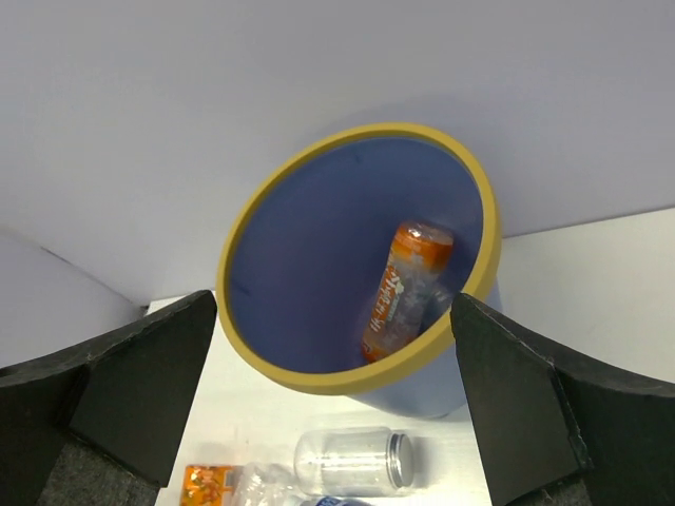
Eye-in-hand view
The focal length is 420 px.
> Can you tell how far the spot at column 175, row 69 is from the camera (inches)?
15.3 inches
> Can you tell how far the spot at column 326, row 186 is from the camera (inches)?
17.1 inches
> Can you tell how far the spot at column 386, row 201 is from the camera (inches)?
17.7 inches
